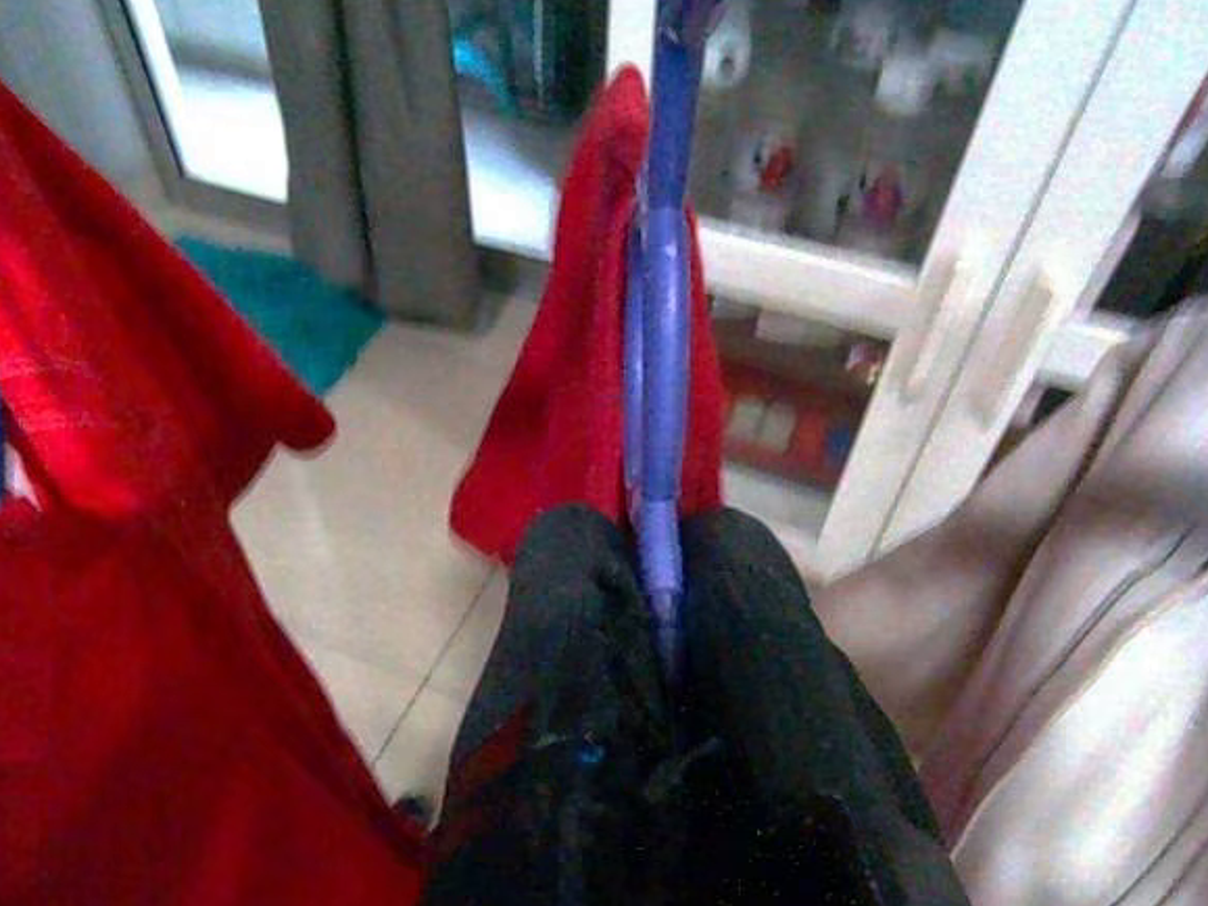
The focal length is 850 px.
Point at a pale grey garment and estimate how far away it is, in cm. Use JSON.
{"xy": [361, 61], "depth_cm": 100.6}
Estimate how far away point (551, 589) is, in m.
0.074
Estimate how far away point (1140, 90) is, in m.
0.536
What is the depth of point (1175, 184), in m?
0.618
